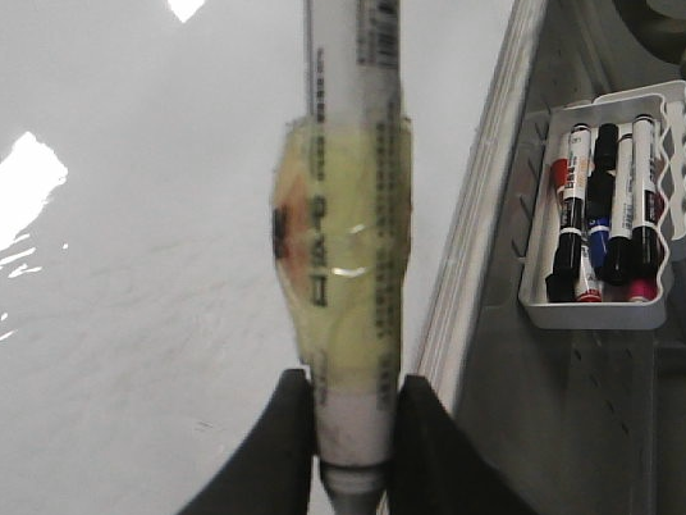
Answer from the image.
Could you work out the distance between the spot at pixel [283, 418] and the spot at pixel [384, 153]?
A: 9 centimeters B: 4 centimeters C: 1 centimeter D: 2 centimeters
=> B
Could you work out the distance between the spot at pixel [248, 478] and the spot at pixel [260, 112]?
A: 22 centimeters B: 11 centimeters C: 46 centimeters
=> A
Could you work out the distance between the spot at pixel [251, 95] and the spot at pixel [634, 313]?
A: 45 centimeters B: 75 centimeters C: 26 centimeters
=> C
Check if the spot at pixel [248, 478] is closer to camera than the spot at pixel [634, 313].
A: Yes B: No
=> A
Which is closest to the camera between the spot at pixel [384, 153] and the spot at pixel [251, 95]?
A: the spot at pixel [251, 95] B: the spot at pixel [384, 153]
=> B
